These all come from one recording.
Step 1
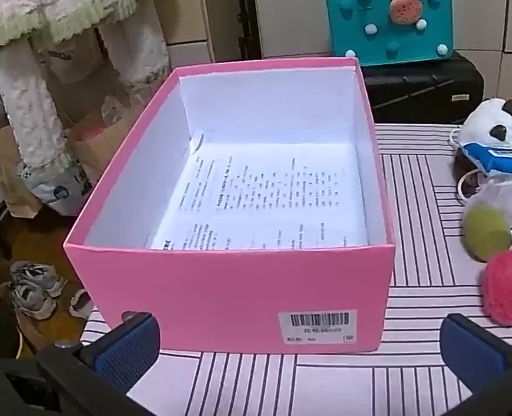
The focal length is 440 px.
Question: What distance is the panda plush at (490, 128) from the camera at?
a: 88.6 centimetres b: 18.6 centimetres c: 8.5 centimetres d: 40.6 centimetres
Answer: d

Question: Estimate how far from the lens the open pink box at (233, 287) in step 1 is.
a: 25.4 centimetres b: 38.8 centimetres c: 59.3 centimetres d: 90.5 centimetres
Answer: a

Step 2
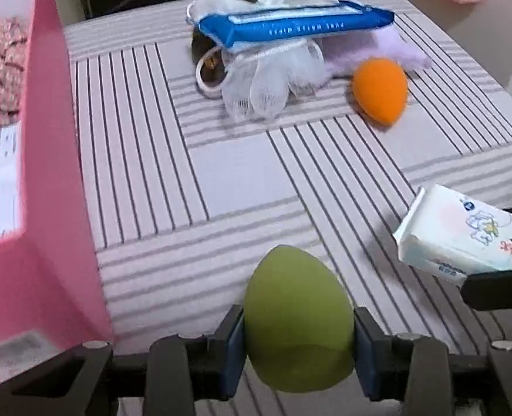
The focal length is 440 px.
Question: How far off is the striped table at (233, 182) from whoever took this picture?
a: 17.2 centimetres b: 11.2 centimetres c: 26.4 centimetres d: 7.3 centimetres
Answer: c

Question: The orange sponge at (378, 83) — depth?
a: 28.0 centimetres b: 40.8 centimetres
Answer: a

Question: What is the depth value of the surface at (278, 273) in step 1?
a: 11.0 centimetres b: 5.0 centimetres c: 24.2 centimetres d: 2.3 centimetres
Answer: c

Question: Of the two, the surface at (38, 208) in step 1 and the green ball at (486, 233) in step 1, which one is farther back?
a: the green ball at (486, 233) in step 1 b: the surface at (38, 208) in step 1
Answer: b

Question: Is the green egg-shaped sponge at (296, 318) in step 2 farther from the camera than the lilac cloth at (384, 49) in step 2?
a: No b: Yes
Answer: a

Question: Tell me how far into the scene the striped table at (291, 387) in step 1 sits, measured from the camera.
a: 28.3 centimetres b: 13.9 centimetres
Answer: a

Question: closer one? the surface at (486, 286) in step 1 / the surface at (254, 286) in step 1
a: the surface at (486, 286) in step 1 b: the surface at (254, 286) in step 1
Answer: b

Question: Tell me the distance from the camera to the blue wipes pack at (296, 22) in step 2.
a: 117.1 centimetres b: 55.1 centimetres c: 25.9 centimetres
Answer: c

